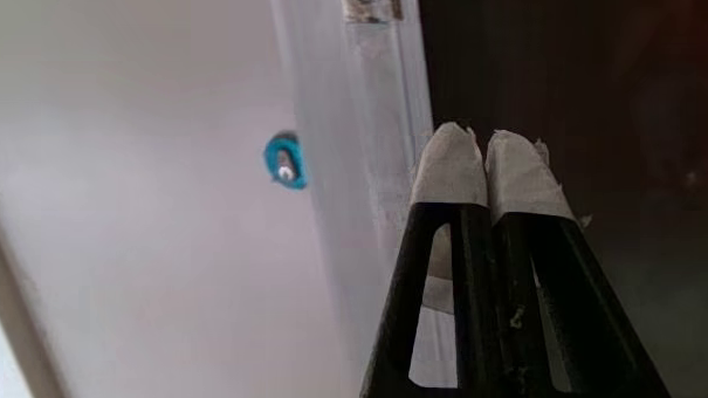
Which sits closer to the camera, the point at (261, 125) or the point at (117, 183), in this frame?
[a] the point at (261, 125) [b] the point at (117, 183)
-> a
So how far is the point at (288, 345) from the point at (43, 102)?
[a] 35.3 centimeters [b] 17.1 centimeters [c] 4.0 centimeters [d] 8.3 centimeters
-> a
The point at (337, 215) or the point at (288, 345): which one is nearer the camera?
[a] the point at (288, 345) [b] the point at (337, 215)
-> b
depth of the point at (166, 90)
[a] 15.9 centimeters [b] 70.8 centimeters [c] 149.5 centimeters [d] 33.5 centimeters
-> b
